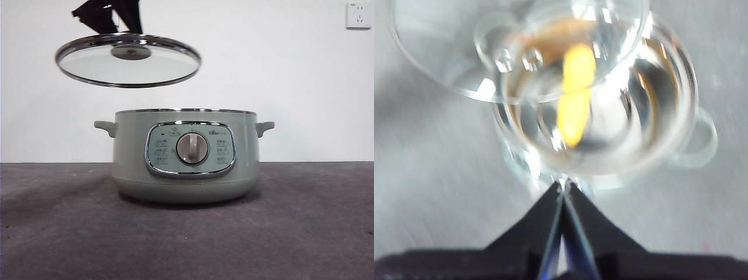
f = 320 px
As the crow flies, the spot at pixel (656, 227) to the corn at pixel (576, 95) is 8.5 inches.
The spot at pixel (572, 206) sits 4.1 inches from the camera.
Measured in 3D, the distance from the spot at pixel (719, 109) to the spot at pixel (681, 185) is 5.5 inches.
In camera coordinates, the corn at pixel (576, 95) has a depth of 16.1 inches.
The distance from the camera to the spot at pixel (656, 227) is 18.0 inches.
